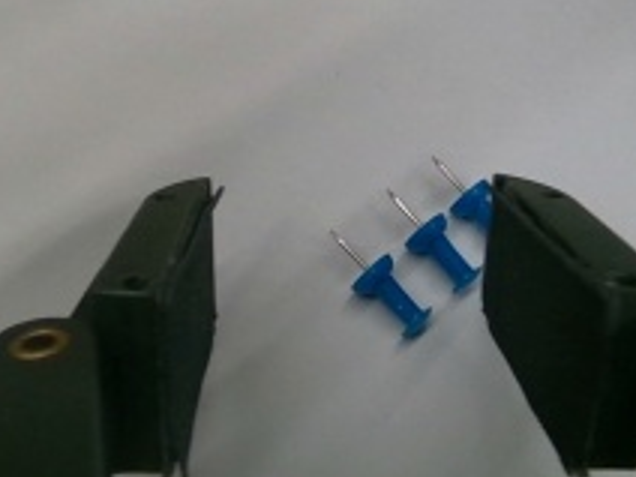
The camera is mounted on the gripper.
Q1. Which is farther out, the worktop at pixel (x=553, y=13) or pixel (x=145, y=160)?
A1. worktop at pixel (x=553, y=13)

Q2. Tell me how far into the scene pixel (x=514, y=28) sits, measured from the camera. (Unit: centimeters) Round it. Leave out the unit.
A2. 15

Q3. Work out how far pixel (x=484, y=439) is from the camera's viewpoint. (Unit: centimeters) Round it. Leave out the unit.
A3. 11

Q4. Given pixel (x=451, y=73) and pixel (x=388, y=292), return the one closer to the camera.
A4. pixel (x=388, y=292)

Q5. Camera distance of pixel (x=259, y=445)? (Unit: centimeters) Round it. Leave out the unit.
A5. 11

